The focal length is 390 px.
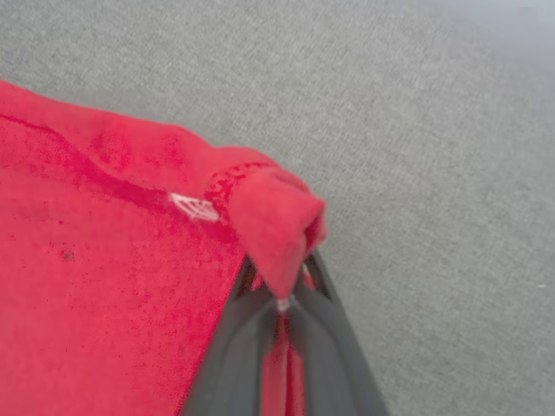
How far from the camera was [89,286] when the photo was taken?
0.533 feet

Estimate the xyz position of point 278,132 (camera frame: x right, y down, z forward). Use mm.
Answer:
(0, -42, 215)

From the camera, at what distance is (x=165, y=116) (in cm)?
21.1

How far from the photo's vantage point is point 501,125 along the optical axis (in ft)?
0.766

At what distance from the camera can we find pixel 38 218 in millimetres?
160

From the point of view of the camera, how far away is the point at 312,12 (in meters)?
0.242

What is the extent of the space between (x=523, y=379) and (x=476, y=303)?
45mm

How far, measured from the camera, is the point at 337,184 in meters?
0.210

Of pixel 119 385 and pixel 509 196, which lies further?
pixel 509 196

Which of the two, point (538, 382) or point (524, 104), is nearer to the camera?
point (538, 382)

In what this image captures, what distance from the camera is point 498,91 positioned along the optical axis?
0.792 feet

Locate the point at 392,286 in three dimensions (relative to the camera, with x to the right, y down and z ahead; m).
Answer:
(0.060, 0.041, 0.198)

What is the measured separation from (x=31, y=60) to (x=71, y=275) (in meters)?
0.132

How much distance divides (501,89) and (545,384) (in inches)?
6.87

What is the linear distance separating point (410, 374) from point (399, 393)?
0.011 m

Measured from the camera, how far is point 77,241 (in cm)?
16.0

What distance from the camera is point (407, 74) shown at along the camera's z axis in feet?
0.775

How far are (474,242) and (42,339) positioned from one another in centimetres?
21.8

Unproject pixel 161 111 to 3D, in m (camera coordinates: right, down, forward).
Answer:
(-0.064, -0.053, 0.212)

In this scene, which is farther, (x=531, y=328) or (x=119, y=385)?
(x=531, y=328)

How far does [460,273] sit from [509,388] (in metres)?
0.063
